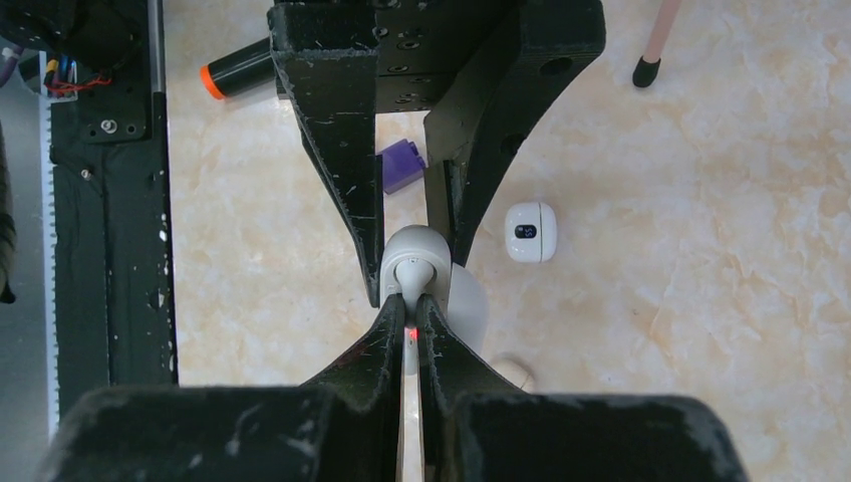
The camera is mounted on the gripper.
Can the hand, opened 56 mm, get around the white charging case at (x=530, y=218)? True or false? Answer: True
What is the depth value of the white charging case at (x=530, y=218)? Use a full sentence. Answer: In this image, the depth of the white charging case at (x=530, y=218) is roughly 381 mm.
